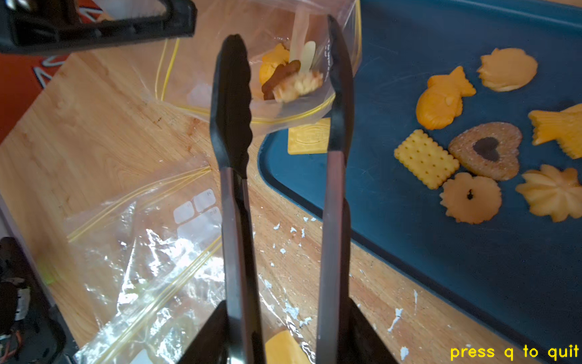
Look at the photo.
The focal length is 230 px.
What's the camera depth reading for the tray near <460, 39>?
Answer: 234 millimeters
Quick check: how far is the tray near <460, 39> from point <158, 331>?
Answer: 408 millimeters
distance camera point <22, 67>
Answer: 401 millimeters
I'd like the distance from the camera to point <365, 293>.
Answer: 210 millimeters
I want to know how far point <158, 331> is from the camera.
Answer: 218 millimeters
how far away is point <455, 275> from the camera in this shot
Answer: 194 millimeters
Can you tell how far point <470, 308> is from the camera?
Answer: 187 millimeters
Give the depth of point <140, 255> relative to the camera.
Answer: 252 millimeters
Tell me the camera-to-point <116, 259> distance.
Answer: 256 millimeters
